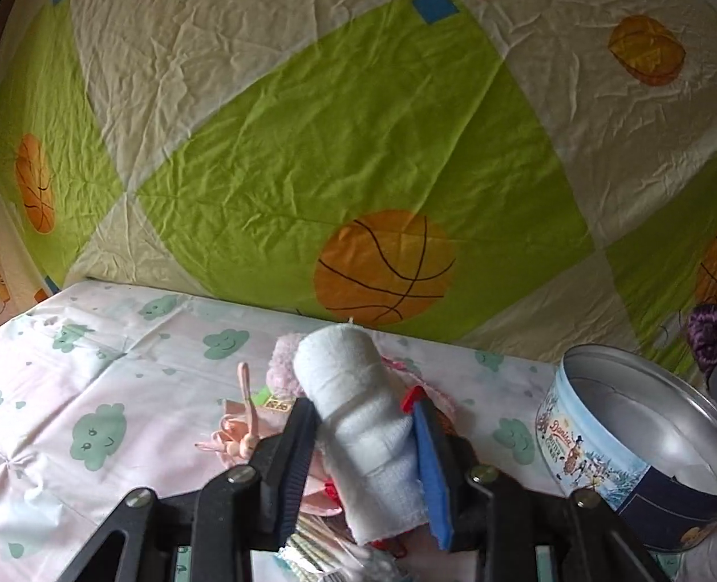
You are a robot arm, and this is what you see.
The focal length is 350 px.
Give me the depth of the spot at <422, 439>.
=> 97 mm.
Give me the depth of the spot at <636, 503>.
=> 153 mm.
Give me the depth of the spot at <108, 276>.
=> 414 mm.
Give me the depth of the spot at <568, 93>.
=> 278 mm.
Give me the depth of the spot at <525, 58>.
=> 270 mm.
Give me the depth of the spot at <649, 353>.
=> 399 mm.
